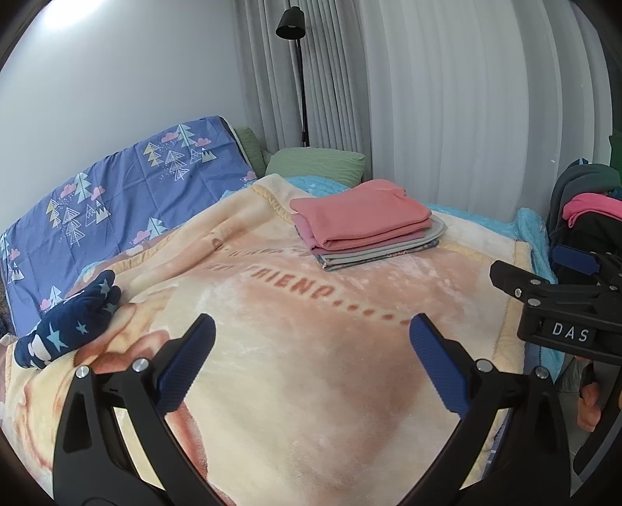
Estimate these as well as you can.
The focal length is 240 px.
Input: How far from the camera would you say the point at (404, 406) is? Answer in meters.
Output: 0.174 meters.
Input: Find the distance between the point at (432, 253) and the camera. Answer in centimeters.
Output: 36.8 centimeters.
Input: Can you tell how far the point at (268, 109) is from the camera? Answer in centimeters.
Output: 127.8 centimeters.
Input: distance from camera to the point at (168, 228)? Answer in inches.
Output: 35.8 inches.
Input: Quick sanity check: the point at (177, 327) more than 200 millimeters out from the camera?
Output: Yes.
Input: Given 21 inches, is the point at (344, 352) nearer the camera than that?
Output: Yes.
